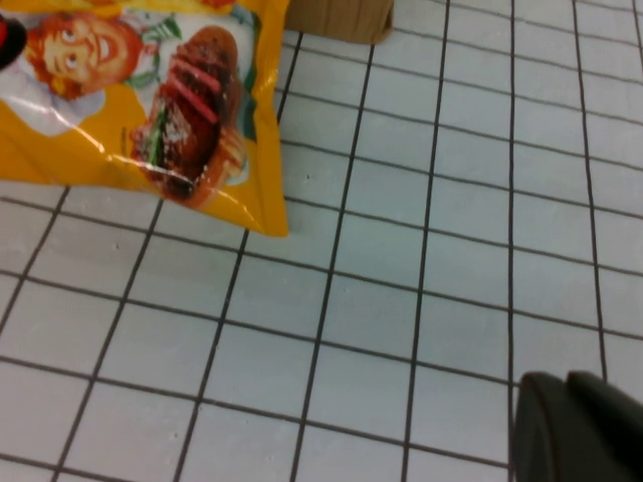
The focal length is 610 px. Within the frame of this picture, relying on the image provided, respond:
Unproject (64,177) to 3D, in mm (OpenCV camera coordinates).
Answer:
(-121, -37, 292)

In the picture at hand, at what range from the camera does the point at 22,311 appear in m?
0.283

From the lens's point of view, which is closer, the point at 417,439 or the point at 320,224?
the point at 417,439

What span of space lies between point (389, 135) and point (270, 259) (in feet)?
0.373

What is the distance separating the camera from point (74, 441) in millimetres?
258

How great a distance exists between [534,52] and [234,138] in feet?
0.810

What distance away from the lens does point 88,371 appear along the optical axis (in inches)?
10.75

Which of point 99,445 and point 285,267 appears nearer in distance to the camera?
point 99,445

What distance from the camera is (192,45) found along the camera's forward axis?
11.11 inches

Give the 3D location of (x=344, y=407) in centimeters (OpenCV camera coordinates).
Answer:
(1.1, 7.0, 28.0)

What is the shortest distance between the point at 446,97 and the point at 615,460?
33.3cm

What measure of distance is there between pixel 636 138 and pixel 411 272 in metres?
0.189

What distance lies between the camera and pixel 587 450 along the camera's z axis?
0.086m

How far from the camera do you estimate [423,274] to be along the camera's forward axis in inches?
12.62

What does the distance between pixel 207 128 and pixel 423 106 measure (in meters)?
0.160

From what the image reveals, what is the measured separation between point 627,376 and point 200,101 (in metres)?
0.246

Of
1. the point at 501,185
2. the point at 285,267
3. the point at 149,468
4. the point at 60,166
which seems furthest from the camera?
the point at 501,185

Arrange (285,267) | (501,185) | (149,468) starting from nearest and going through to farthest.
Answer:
(149,468)
(285,267)
(501,185)

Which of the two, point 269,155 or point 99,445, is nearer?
point 99,445

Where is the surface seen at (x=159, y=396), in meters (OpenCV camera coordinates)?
(-0.071, 0.063, 0.272)

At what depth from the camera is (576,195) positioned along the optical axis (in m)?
0.361

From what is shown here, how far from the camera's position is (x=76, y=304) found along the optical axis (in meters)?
0.288

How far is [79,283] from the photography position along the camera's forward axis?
11.54 inches
